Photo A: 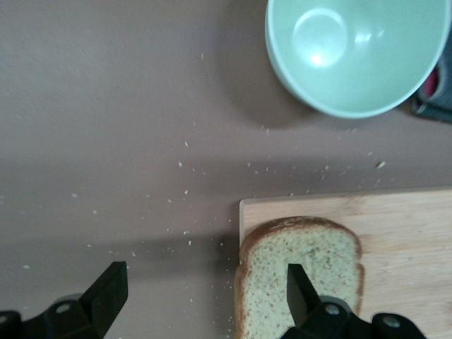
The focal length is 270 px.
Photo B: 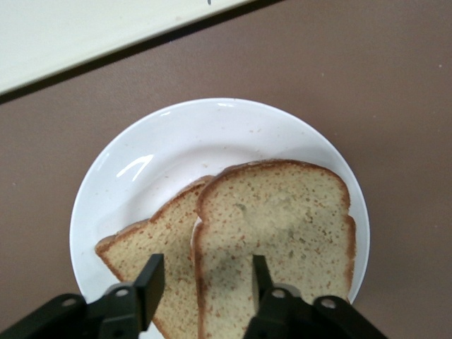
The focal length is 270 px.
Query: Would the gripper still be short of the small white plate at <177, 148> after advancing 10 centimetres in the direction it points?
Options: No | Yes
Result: No
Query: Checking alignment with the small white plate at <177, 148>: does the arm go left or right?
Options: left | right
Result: left
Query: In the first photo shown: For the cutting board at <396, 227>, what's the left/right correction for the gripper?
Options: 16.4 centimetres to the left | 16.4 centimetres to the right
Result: 16.4 centimetres to the right
